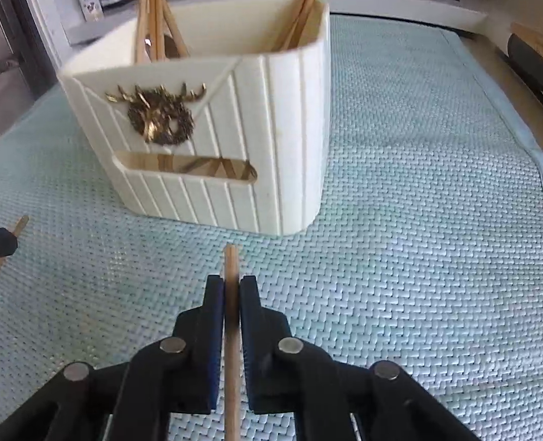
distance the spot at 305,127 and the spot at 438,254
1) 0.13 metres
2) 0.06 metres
1
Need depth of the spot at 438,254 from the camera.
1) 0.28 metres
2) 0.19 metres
2
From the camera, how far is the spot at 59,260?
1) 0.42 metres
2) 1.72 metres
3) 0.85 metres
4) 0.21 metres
4
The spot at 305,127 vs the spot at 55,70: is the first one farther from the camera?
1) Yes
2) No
2
